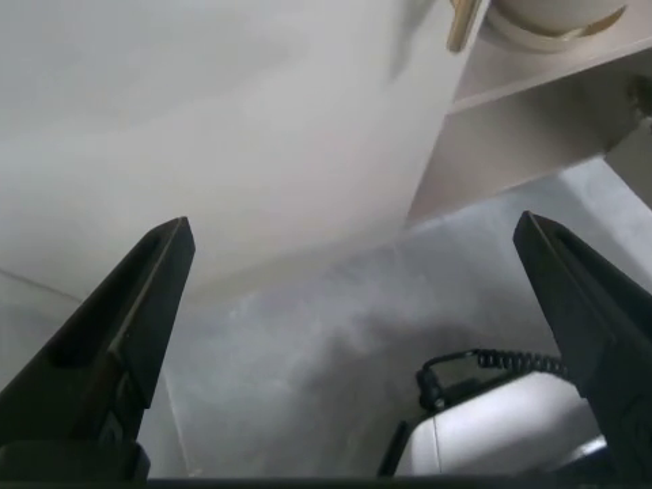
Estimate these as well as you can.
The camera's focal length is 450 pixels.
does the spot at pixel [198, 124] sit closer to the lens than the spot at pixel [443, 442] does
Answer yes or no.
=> Yes.
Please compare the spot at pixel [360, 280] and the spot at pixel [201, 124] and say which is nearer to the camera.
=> The spot at pixel [201, 124].
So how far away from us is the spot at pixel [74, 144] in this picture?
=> Approx. 26.3 cm.
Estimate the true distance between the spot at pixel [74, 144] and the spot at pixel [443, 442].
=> Approx. 44.3 cm.
